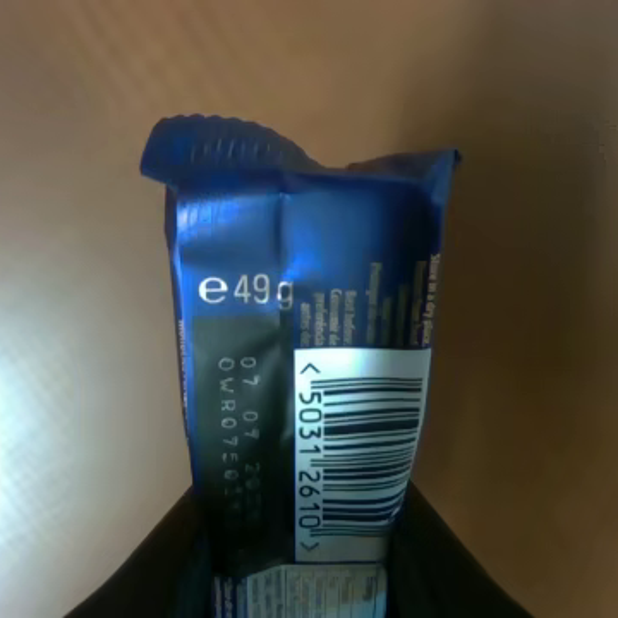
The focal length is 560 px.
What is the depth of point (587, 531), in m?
0.248
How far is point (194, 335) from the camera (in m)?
0.074
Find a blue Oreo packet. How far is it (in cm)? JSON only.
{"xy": [306, 239], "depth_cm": 6.9}
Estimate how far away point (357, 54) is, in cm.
22.4
